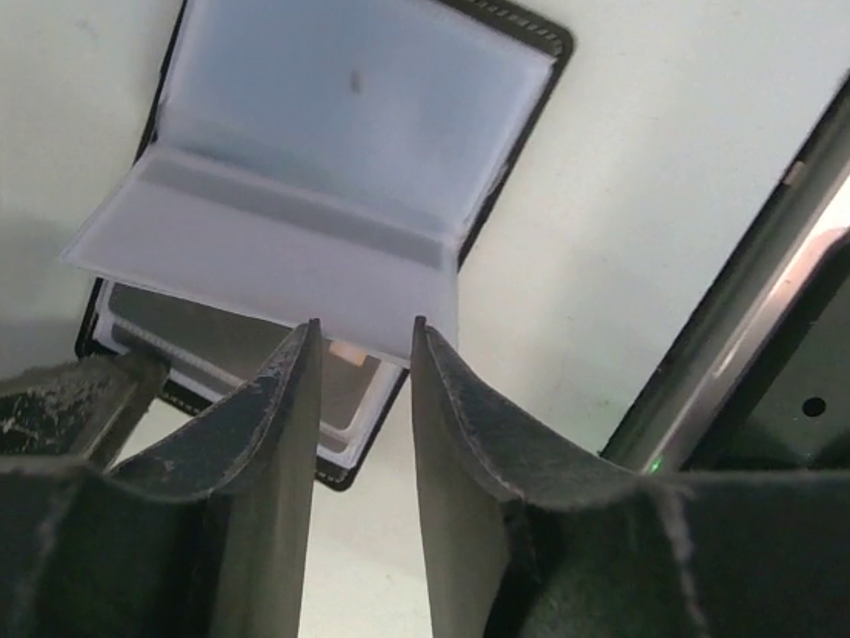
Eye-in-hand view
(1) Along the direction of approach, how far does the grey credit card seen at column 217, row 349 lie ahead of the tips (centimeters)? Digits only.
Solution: 3.5
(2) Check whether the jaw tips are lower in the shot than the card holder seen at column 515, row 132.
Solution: yes
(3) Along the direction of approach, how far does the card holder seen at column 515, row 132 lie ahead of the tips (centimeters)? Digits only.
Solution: 6.9
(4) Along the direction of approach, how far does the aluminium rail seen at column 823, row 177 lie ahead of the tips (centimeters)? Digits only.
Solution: 5.5
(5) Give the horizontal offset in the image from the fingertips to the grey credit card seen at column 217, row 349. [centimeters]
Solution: left 4.9
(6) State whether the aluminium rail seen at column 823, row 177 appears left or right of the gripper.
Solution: right
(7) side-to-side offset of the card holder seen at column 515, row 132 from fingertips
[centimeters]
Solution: right 4.3
